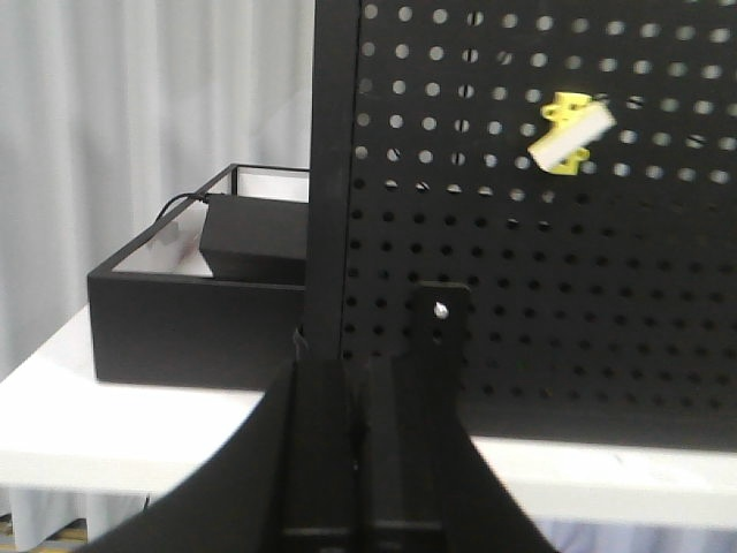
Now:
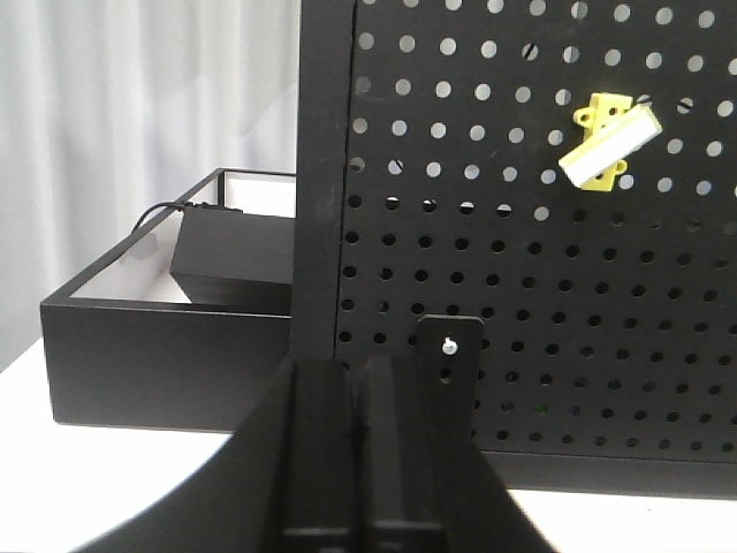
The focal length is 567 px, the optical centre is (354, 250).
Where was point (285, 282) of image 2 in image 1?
[299, 258]
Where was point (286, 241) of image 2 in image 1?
[300, 221]
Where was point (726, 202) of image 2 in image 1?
[673, 184]
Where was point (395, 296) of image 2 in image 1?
[394, 266]
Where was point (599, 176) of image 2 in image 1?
[564, 162]
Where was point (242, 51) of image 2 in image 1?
[253, 56]
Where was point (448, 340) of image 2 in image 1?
[439, 305]
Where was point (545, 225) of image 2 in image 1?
[520, 204]
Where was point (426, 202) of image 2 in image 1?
[419, 184]
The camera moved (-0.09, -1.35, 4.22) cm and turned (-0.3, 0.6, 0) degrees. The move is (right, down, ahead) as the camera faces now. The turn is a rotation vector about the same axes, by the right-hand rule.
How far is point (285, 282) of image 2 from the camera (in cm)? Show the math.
In image 1: (299, 258)
Lens distortion: small
Corrected for the turn = (299, 258) rotated by (0.3, -0.6, 0) degrees = (293, 255)
Shift in y = 255 - 282 = -27 px
Pixels from centre = 255 - 250 = 5 px
Depth = (focal length * move down - pixels from centre * move ahead) / shift = (567 * (-1.35) - 5 * 4.22) / (-27) = (-765.45 - 21.1) / (-27) = -786.55 / (-27) = 29.1 cm
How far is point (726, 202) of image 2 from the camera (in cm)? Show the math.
In image 1: (673, 184)
Lens distortion: small
Corrected for the turn = (673, 184) rotated by (0.3, -0.6, 0) degrees = (665, 181)
Shift in x = 665 - 726 = -61 px
Pixels from centre = 665 - 354 = 311 px
Depth = (focal length * move right - pixels from centre * move ahead) / shift = (567 * (-0.09) - 311 * 4.22) / (-61) = (-51.03 - 1312.42) / (-61) = -1363.45 / (-61) = 22.4 cm
